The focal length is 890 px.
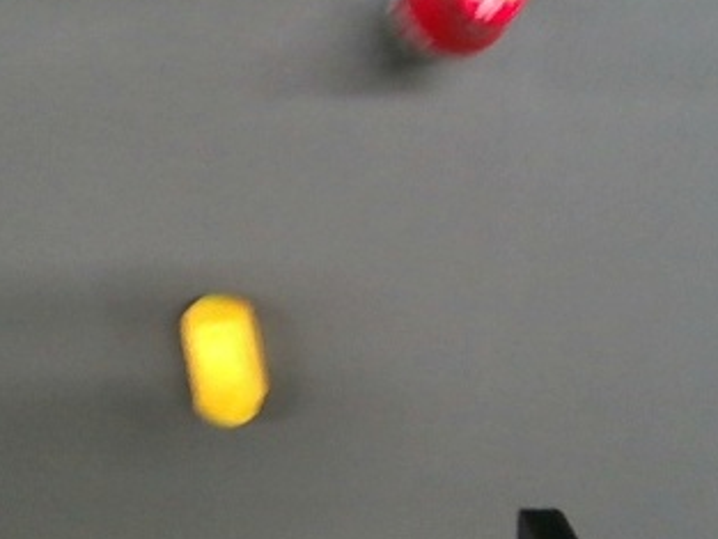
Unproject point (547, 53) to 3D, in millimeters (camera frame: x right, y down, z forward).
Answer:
(115, -133, 547)

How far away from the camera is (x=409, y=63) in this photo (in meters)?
0.54

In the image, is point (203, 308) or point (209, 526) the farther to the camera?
point (209, 526)

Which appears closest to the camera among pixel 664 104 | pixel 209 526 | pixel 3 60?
pixel 3 60

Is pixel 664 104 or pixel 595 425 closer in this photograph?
pixel 664 104

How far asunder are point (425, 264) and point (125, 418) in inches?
8.65

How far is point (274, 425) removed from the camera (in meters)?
0.58

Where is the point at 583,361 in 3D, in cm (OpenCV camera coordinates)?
(14.6, 5.9, 59.4)

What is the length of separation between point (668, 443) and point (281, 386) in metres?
0.26

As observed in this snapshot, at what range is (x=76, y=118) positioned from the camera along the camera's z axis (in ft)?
1.74

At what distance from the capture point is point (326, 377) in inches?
22.88

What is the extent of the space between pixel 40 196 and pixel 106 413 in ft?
0.49

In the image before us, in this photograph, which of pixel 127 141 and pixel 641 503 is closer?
pixel 127 141

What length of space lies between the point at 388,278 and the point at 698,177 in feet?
0.68

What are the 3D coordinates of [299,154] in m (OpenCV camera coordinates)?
(-0.038, -0.072, 0.547)

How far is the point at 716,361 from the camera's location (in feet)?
1.97

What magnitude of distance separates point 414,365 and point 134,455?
0.634 feet

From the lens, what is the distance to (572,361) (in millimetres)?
593

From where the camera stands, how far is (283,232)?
1.829 feet

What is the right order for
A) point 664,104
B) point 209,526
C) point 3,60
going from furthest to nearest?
point 209,526, point 664,104, point 3,60

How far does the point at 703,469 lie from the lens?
0.62 m

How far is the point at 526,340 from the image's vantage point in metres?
0.59

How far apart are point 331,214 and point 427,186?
63mm
